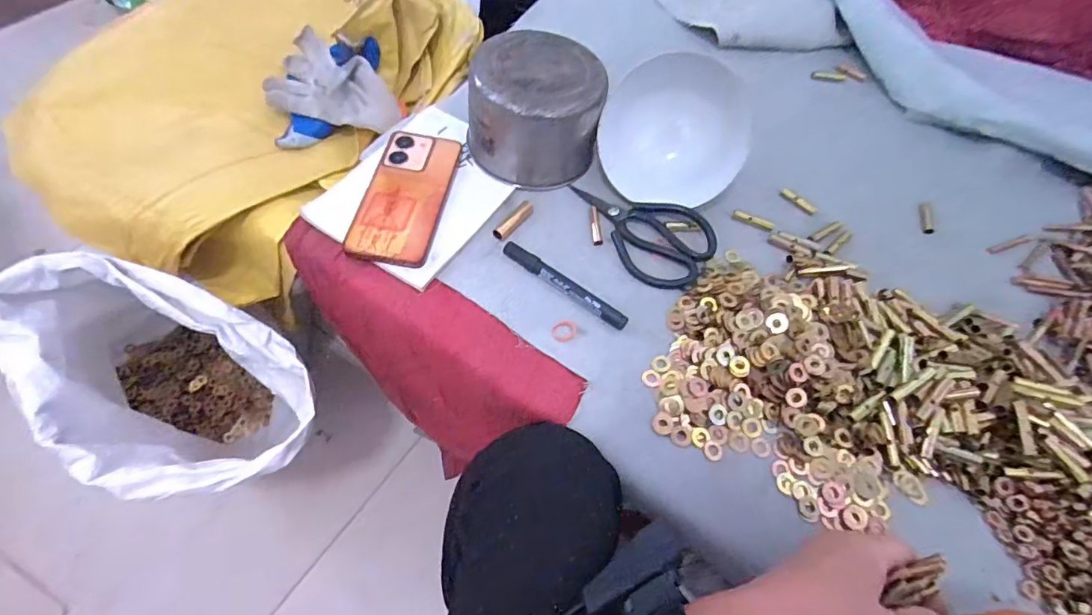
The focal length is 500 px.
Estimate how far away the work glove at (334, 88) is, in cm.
68.9
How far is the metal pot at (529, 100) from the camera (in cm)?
52.5
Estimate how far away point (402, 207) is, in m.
0.507
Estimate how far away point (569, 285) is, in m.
0.474
